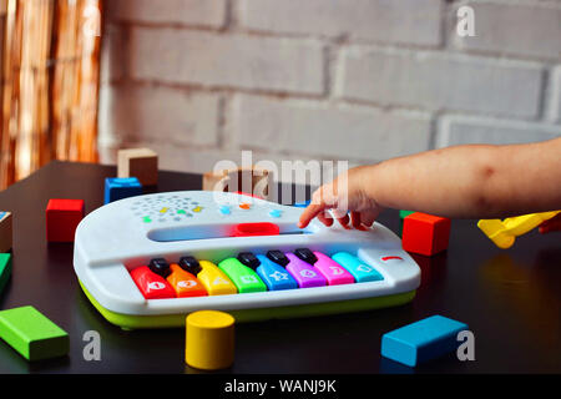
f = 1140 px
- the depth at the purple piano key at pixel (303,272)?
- I'd estimate 0.887 metres.
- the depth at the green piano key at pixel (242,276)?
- I'd estimate 0.870 metres.
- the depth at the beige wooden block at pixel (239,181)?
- I'd estimate 1.174 metres.
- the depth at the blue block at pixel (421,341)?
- I'd estimate 0.798 metres.
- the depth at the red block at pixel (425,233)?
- I'd estimate 1.036 metres.
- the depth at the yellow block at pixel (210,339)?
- I'd estimate 0.771 metres.
